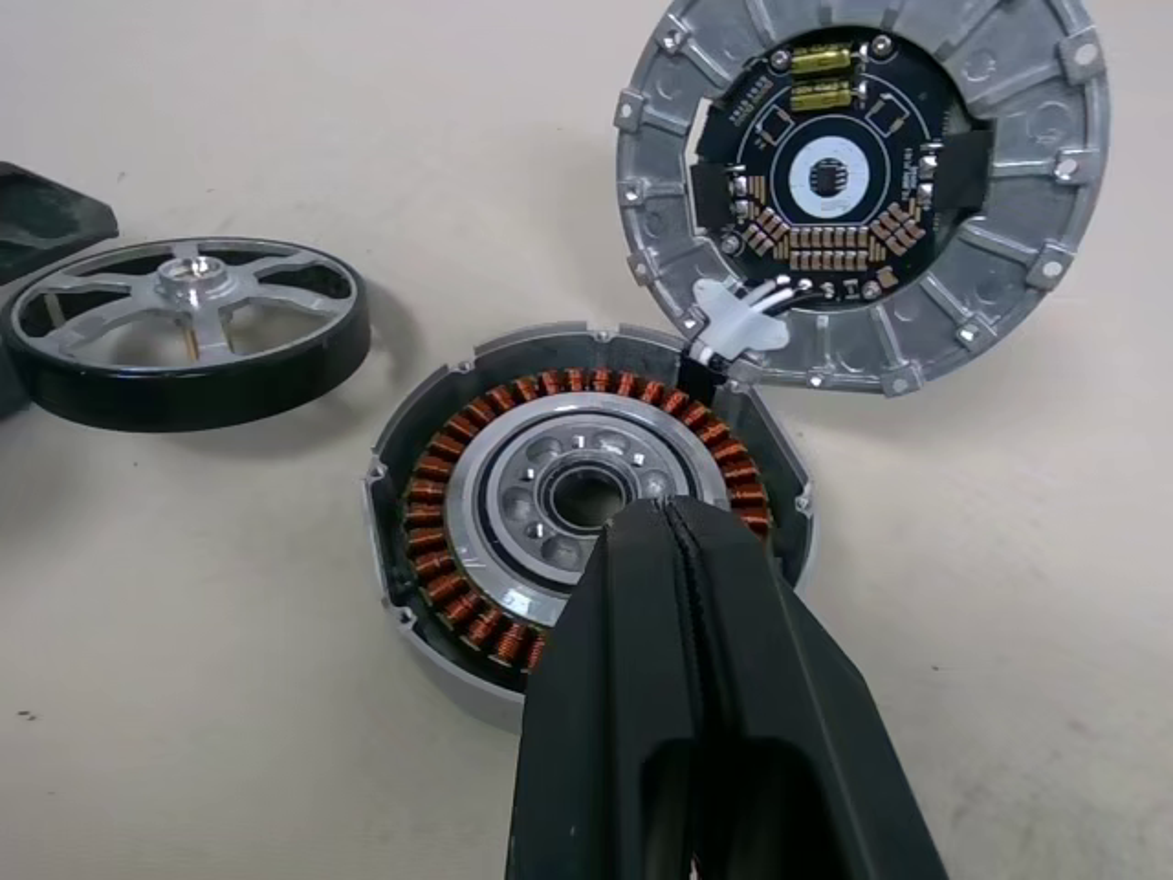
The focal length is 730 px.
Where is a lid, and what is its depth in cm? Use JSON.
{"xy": [882, 202], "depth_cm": 14.9}
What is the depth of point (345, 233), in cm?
24.4
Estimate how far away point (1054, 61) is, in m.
0.124
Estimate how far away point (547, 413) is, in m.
0.171
